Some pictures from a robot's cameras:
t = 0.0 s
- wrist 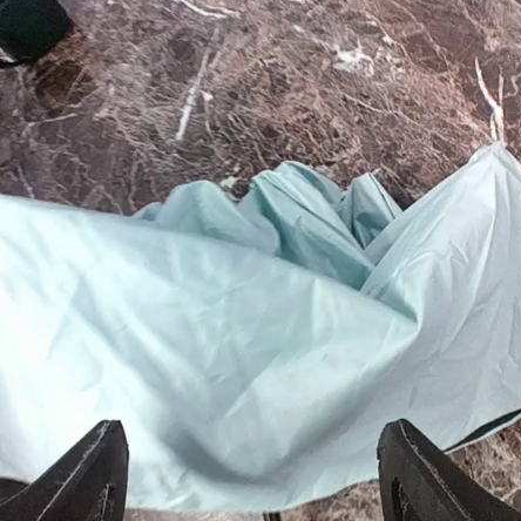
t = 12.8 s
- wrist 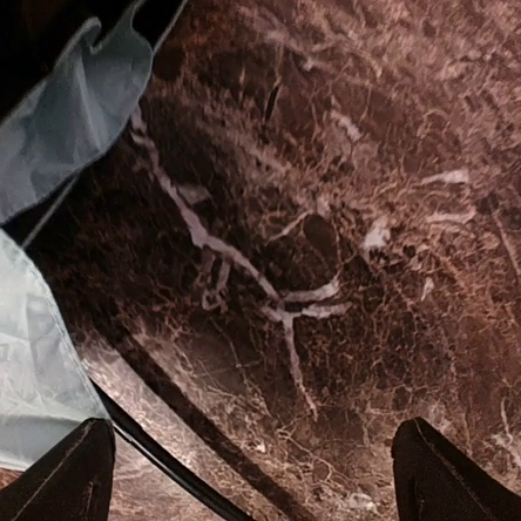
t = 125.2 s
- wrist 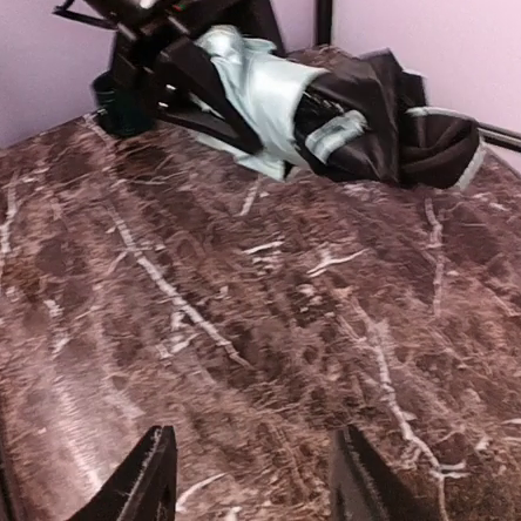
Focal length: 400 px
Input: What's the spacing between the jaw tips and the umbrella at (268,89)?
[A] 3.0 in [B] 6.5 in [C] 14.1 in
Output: B
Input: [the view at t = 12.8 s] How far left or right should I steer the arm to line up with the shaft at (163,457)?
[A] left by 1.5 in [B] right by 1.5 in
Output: A
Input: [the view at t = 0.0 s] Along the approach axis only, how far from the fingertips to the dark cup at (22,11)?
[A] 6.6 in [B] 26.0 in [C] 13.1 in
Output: C
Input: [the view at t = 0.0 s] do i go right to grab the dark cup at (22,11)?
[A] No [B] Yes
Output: A
